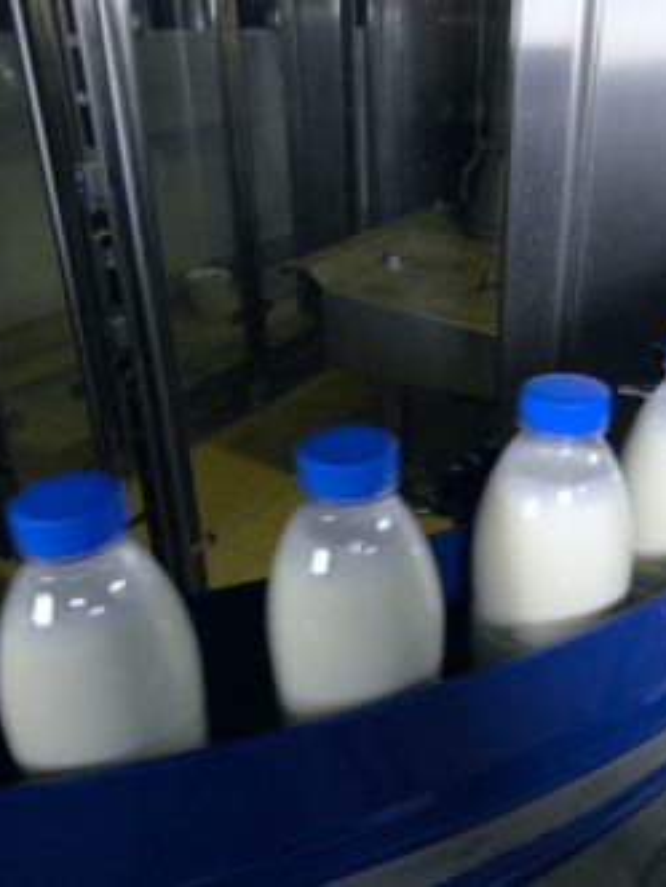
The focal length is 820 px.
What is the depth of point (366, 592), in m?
0.394
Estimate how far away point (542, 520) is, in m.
0.435
